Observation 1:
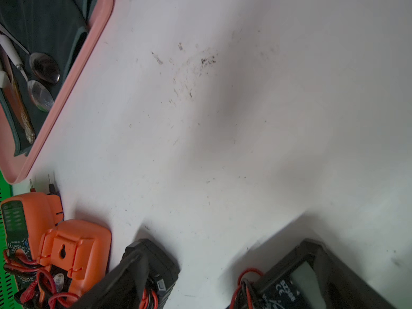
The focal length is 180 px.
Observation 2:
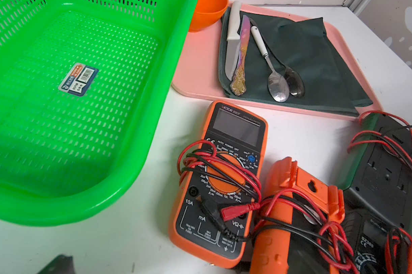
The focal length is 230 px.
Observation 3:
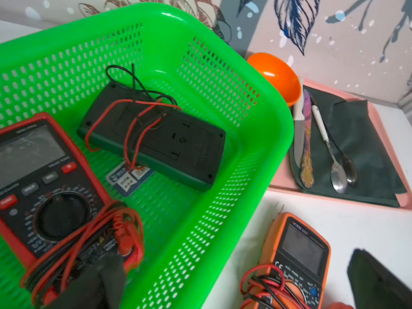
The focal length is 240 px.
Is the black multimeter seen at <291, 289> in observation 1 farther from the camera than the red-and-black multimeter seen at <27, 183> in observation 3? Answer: no
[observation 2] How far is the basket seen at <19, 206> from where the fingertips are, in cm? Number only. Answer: 11.2
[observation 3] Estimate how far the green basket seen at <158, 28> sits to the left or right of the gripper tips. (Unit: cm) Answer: left by 11.3
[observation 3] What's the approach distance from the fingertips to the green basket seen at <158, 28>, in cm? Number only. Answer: 30.3
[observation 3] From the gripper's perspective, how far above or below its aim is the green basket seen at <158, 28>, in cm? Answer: up by 4.9
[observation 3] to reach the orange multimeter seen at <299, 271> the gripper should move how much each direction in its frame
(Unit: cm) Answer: right by 7.3, down by 18.0 and forward by 11.4
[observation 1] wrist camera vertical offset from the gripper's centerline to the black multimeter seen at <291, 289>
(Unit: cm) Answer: down by 5.3
